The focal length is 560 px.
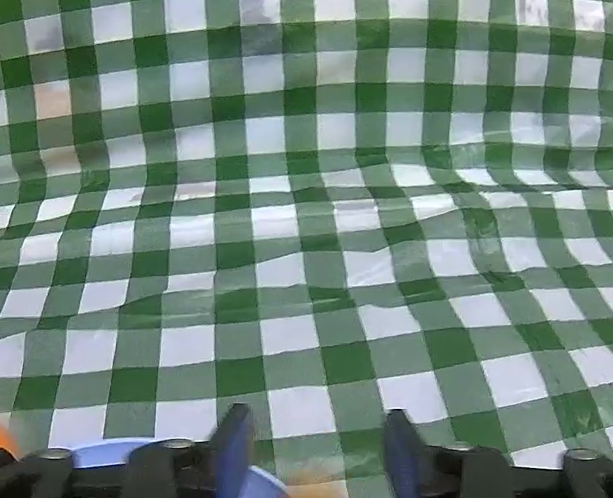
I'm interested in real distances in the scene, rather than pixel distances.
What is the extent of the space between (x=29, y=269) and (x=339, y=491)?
287 mm

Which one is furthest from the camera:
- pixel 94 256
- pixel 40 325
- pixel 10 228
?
pixel 10 228

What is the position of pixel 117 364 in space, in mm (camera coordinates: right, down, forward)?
(-114, 68, 319)

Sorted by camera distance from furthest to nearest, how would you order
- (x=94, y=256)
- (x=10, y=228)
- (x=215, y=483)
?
(x=10, y=228), (x=94, y=256), (x=215, y=483)

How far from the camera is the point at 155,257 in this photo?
404mm

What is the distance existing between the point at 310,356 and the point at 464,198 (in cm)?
20.0

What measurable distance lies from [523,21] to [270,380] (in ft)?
1.28

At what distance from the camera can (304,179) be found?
479mm

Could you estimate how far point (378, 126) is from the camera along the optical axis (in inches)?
19.58

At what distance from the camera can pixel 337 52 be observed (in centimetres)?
46.2

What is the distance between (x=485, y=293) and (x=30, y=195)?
39.5 cm

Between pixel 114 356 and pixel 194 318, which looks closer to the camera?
pixel 114 356

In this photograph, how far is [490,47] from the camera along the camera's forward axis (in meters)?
0.47

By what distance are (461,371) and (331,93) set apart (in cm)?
27.5

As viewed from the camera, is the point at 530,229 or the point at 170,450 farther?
the point at 530,229

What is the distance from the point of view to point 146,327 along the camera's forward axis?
1.129 ft

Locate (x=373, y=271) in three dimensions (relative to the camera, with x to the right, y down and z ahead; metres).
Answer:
(0.046, 0.015, 0.385)

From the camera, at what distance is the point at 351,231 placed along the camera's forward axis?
16.43 inches

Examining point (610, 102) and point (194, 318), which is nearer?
point (194, 318)

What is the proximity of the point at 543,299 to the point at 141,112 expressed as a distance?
0.36 meters

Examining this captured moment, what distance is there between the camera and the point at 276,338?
33.6 cm

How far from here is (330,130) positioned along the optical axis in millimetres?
495

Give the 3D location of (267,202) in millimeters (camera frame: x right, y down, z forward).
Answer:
(-31, -37, 444)
